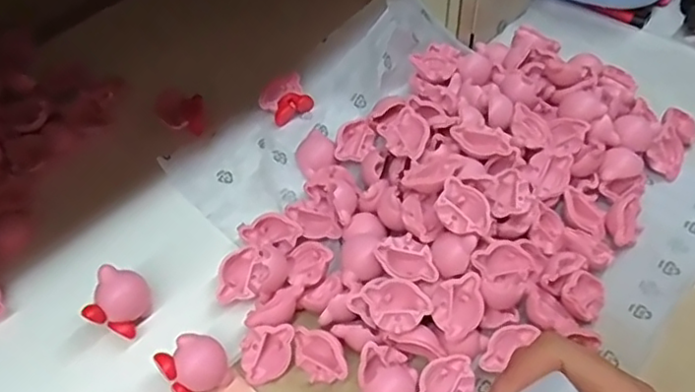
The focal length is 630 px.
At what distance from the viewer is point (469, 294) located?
350 millimetres

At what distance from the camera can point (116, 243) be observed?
399 mm

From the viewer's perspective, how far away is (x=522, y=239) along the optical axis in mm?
384

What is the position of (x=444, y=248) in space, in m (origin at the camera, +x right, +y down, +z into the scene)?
(0.055, 0.030, 0.356)

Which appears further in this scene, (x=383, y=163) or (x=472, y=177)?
(x=383, y=163)

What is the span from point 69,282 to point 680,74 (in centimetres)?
47.3

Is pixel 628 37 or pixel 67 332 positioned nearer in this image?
pixel 67 332

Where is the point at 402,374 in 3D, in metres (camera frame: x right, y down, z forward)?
(0.029, 0.096, 0.338)

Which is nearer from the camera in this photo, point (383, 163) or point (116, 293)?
point (116, 293)

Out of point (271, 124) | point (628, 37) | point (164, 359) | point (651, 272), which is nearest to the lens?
point (164, 359)

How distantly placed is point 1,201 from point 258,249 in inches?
6.85

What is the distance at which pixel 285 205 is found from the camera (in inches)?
16.18

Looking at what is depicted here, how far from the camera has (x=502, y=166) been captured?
39.7 centimetres

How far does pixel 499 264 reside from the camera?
360 millimetres

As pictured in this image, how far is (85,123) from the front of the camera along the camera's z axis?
449mm

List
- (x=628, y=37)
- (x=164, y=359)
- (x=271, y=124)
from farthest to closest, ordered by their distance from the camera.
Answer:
(x=628, y=37) → (x=271, y=124) → (x=164, y=359)

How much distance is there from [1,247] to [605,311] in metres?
0.368

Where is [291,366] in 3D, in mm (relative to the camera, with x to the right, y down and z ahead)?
(-31, 96, 354)

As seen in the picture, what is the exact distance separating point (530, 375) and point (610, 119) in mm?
231

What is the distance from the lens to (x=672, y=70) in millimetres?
505

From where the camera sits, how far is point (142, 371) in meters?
0.354

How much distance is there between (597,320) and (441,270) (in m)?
0.096

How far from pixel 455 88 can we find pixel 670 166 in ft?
0.511
